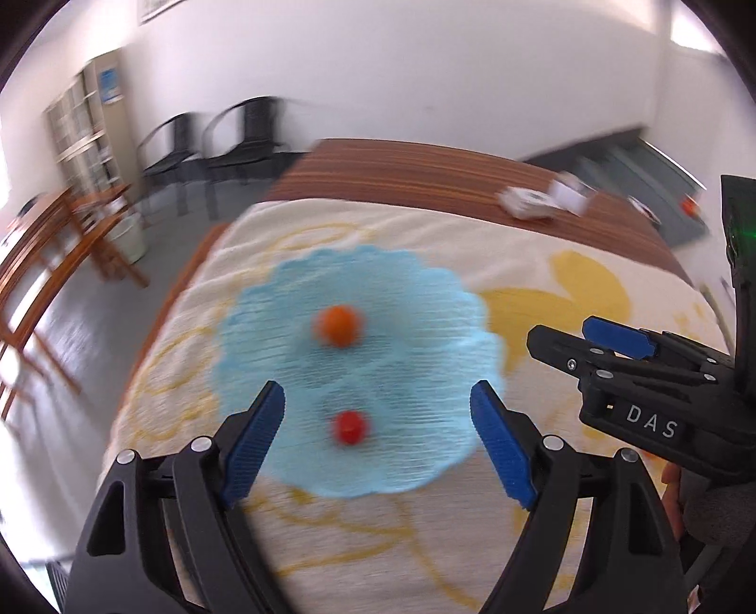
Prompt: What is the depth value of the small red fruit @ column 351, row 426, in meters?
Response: approximately 0.192 meters

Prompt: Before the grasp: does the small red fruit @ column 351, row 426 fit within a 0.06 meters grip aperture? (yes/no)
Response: yes

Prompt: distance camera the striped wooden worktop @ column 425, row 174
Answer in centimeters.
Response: approximately 52.2 centimeters

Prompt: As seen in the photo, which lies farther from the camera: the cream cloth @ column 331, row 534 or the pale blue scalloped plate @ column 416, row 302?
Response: the pale blue scalloped plate

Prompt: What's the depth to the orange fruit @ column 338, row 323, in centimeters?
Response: approximately 23.8 centimeters

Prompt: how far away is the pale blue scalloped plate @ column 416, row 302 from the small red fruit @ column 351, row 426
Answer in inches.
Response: approximately 5.0 inches

